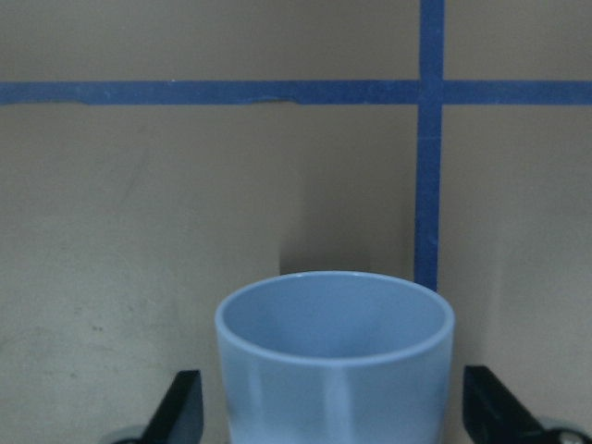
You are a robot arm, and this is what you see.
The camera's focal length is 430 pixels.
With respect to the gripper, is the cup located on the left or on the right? Right.
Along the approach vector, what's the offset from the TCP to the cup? 1.9 cm.
